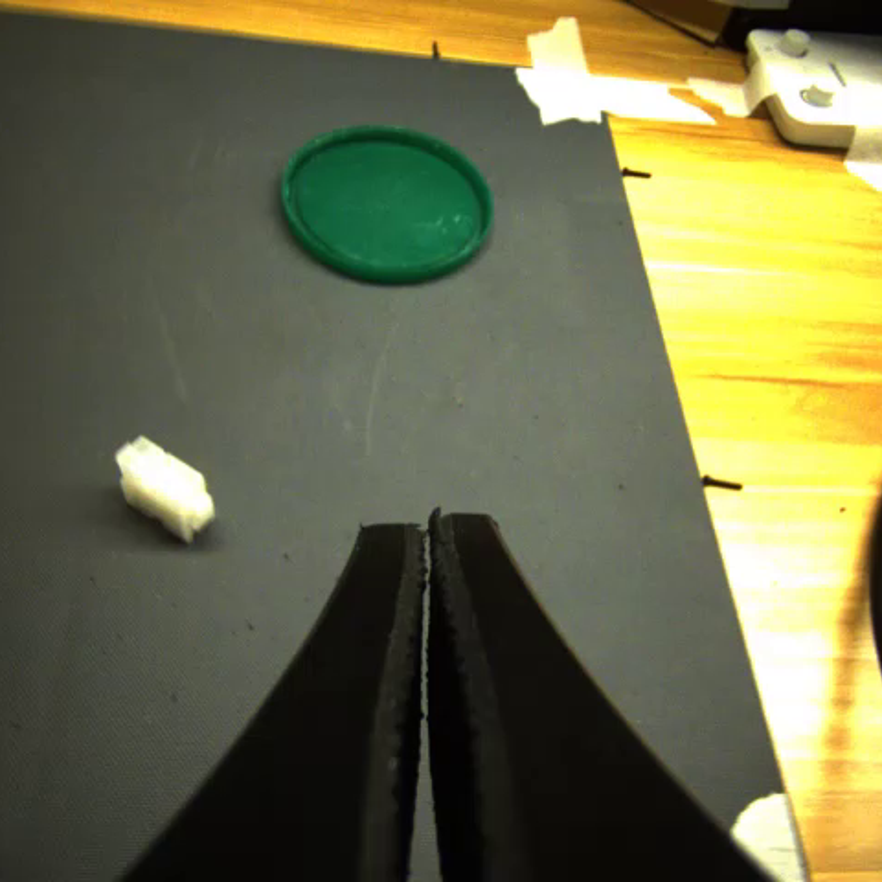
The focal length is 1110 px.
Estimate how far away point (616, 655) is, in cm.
31.3
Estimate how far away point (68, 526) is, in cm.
32.7
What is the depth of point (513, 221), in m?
0.423
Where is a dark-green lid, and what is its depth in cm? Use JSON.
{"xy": [386, 203], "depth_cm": 42.1}
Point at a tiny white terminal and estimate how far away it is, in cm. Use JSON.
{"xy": [162, 491], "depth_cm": 30.4}
